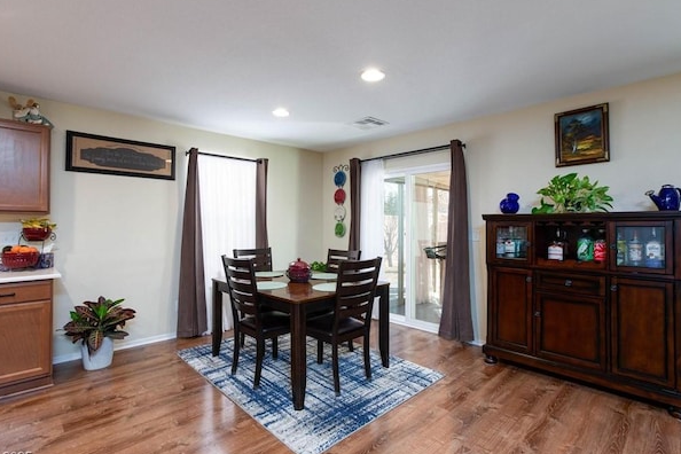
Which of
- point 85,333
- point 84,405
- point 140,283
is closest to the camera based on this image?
point 84,405

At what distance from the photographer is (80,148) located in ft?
10.8

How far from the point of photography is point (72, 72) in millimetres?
2583

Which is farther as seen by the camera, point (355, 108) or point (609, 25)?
point (355, 108)

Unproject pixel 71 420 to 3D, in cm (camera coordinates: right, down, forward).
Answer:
(-176, 127, 226)

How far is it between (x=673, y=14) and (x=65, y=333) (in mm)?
4810

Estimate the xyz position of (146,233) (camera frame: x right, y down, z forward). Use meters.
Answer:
(-2.09, 0.07, 3.72)

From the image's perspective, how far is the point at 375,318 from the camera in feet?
15.7

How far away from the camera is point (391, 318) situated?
4.68 metres

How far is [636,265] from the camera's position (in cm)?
256

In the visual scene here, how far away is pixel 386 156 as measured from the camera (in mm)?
4542

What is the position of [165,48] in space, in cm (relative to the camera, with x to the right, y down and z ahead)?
(-113, -115, 224)

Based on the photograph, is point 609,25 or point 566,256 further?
point 566,256

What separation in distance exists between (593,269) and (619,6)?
179 cm

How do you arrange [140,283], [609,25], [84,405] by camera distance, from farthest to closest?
[140,283] > [84,405] > [609,25]

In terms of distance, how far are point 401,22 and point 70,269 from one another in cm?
353

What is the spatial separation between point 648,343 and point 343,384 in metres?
2.20

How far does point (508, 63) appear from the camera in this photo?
97.9 inches

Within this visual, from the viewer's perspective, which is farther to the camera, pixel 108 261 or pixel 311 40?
pixel 108 261

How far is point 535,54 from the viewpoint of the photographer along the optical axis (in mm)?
2355

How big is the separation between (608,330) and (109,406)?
367cm

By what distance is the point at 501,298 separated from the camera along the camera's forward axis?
3.22 metres

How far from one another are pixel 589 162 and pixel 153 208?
426 centimetres
